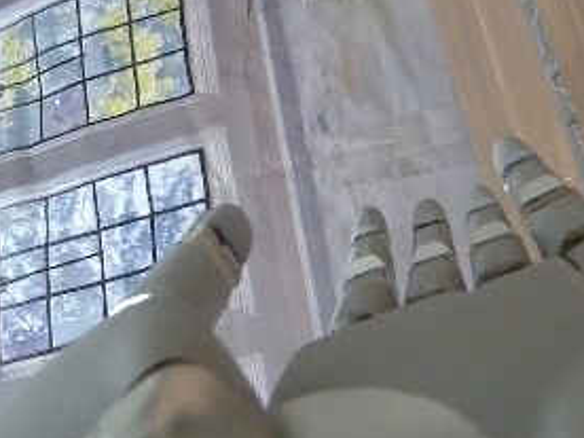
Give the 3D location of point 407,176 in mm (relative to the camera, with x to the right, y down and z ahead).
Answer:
(129, -43, 503)

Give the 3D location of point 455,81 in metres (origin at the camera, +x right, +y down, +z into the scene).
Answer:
(0.181, -0.138, 0.485)

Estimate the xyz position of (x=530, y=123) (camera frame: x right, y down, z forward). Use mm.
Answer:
(160, -59, 292)

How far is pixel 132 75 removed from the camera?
23.26 inches

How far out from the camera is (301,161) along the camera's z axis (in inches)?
20.70

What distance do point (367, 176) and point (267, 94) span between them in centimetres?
14.7

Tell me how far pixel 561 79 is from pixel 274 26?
0.40m

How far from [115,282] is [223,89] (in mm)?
232

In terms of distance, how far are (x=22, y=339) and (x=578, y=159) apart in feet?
1.95

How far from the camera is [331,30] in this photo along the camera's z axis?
54.3cm

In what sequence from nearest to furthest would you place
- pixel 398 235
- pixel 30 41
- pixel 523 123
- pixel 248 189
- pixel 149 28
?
pixel 523 123
pixel 398 235
pixel 248 189
pixel 149 28
pixel 30 41

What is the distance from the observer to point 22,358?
585 mm

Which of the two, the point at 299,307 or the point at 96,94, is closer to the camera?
the point at 299,307

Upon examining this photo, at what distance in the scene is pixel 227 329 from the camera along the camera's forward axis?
52.0 cm

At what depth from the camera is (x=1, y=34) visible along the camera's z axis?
2.190 feet

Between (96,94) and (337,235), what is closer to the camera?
(337,235)

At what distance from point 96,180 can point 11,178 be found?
116 millimetres

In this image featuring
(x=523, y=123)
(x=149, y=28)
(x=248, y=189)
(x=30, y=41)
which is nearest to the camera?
(x=523, y=123)

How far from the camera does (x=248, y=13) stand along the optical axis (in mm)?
566

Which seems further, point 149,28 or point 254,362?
point 149,28

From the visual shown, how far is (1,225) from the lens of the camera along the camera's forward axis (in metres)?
0.62

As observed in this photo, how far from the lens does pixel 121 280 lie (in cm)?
55.9

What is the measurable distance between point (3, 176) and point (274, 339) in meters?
0.39
